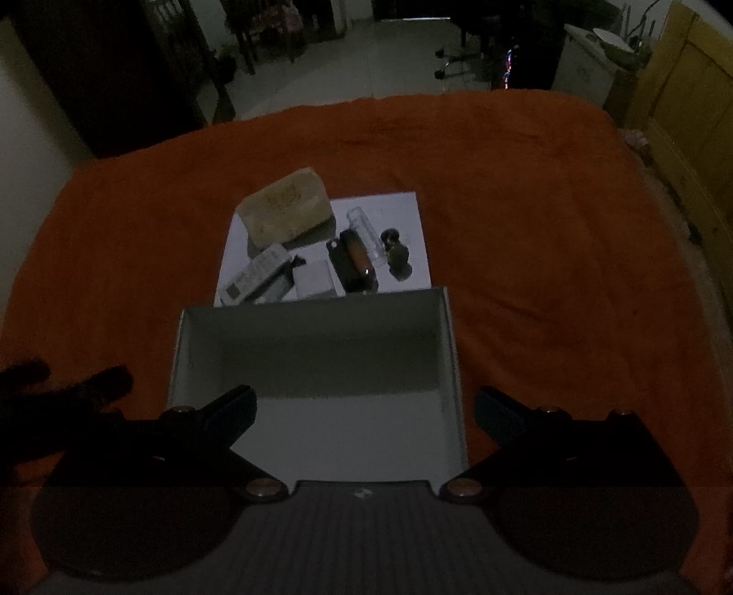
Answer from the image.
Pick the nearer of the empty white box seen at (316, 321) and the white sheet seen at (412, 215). Closer: the empty white box
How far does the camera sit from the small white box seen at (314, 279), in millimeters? Close to 508 millimeters.
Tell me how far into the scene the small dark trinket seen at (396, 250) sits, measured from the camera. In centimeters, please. About 51.1 centimeters.
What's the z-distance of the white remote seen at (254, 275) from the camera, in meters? Looks like 0.541 meters.
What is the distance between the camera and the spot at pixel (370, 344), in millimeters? Approximately 502 millimeters.
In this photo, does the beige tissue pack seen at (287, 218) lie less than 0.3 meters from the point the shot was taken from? no
